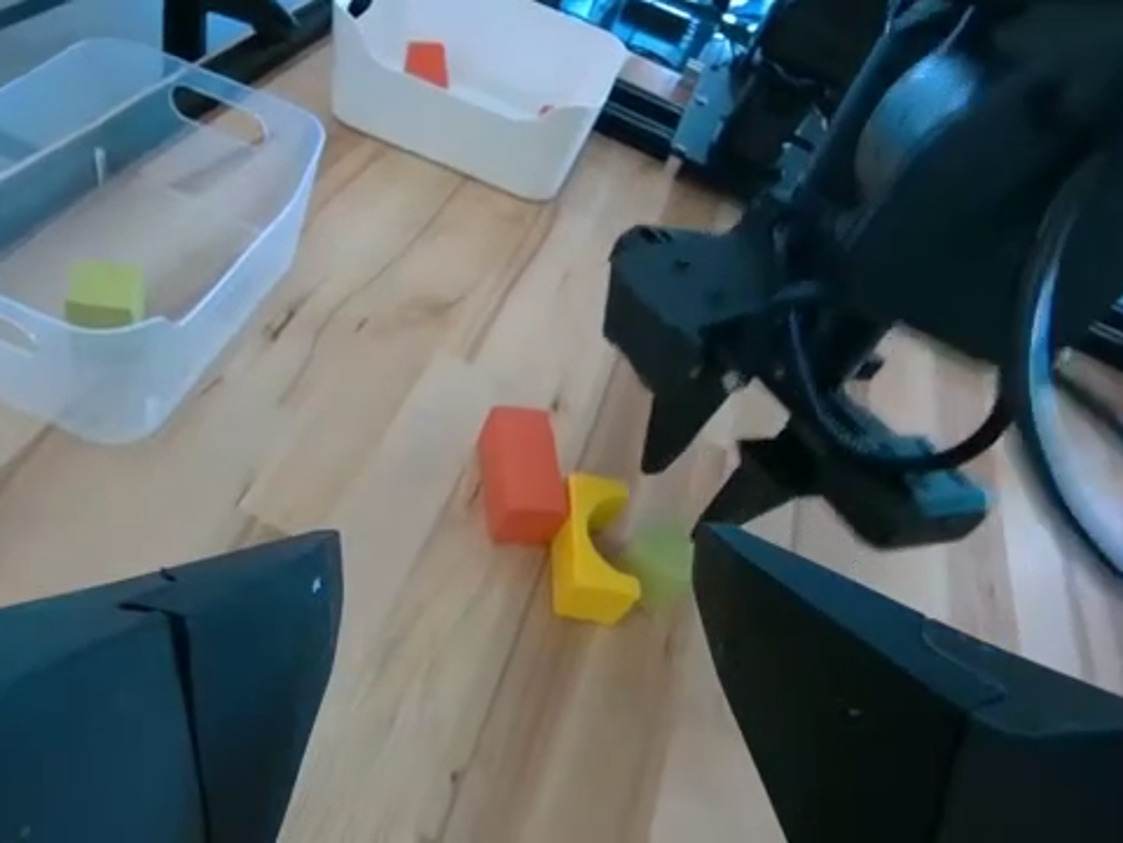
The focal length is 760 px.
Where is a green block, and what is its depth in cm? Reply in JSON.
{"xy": [106, 293], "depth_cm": 35.1}
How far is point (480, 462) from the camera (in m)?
0.384
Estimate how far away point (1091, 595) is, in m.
0.441
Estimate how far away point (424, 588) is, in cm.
33.7
